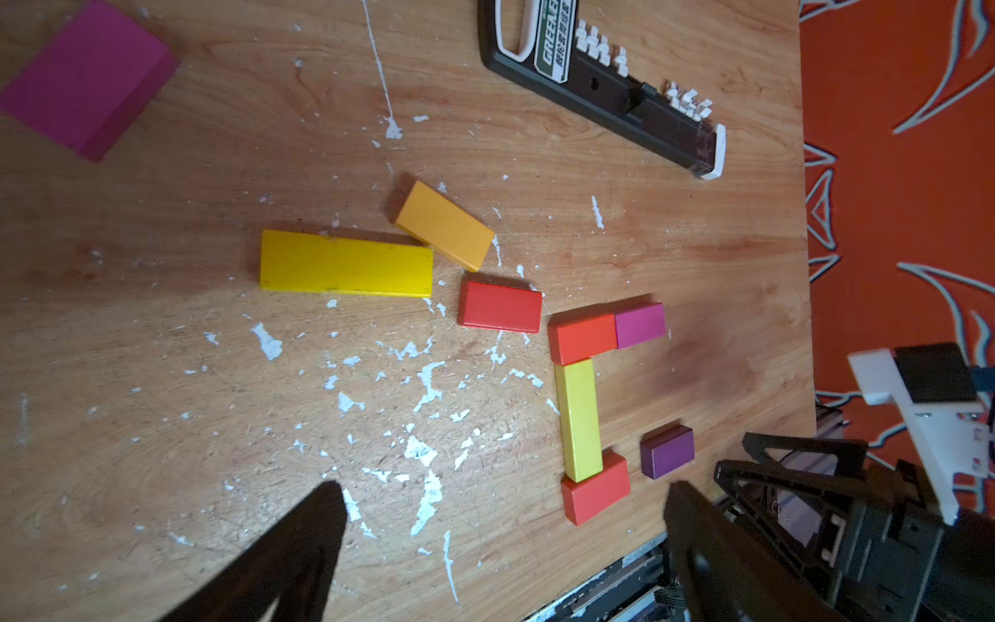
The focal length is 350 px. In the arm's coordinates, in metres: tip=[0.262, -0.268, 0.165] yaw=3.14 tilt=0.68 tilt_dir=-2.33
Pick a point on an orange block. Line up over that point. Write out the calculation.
Orange block: pixel (588, 495)
Going straight down, the gripper lands at: (392, 388)
Offset right in the picture ≈ 0.150 m
Offset up in the picture ≈ -0.096 m
Picture right, in the arm's axes = (cos(yaw), sin(yaw)) = (cos(3.14), sin(3.14)) = (-1.000, 0.002)
Picture up, in the arm's axes = (-sin(yaw), cos(yaw)) = (-0.002, -1.000)
Move = offset right × picture right + offset up × picture up = 0.150 × (-1.000, 0.002) + (-0.096) × (-0.002, -1.000) = (-0.150, 0.096) m
New position = tip + move = (0.262, -0.268) + (-0.150, 0.096) = (0.112, -0.172) m
Distance to move = √((-0.150)² + 0.096²) = 0.178 m
Lined up already (within 0.02 m)? 0.178 ≥ 0.02, so no
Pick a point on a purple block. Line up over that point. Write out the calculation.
Purple block: pixel (668, 450)
Going straight down, the gripper lands at: (392, 388)
Offset right in the picture ≈ 0.247 m
Offset up in the picture ≈ -0.081 m
Picture right, in the arm's axes = (cos(yaw), sin(yaw)) = (cos(3.14), sin(3.14)) = (-1.000, 0.002)
Picture up, in the arm's axes = (-sin(yaw), cos(yaw)) = (-0.002, -1.000)
Move = offset right × picture right + offset up × picture up = 0.247 × (-1.000, 0.002) + (-0.081) × (-0.002, -1.000) = (-0.247, 0.081) m
New position = tip + move = (0.262, -0.268) + (-0.247, 0.081) = (0.015, -0.187) m
Distance to move = √((-0.247)² + 0.081²) = 0.260 m
Lined up already (within 0.02 m)? 0.260 ≥ 0.02, so no
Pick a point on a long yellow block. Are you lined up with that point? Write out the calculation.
Long yellow block: pixel (575, 377)
Going straight down, the gripper lands at: (392, 388)
Offset right in the picture ≈ 0.136 m
Offset up in the picture ≈ -0.005 m, ignoring height (the point only appears above the landing spot because of the viewpoint)
Picture right, in the arm's axes = (cos(yaw), sin(yaw)) = (cos(3.14), sin(3.14)) = (-1.000, 0.002)
Picture up, in the arm's axes = (-sin(yaw), cos(yaw)) = (-0.002, -1.000)
Move = offset right × picture right + offset up × picture up = 0.136 × (-1.000, 0.002) + (-0.005) × (-0.002, -1.000) = (-0.136, 0.005) m
New position = tip + move = (0.262, -0.268) + (-0.136, 0.005) = (0.126, -0.263) m
Distance to move = √((-0.136)² + 0.005²) = 0.136 m
Lined up (within 0.02 m)? 0.136 ≥ 0.02, so no
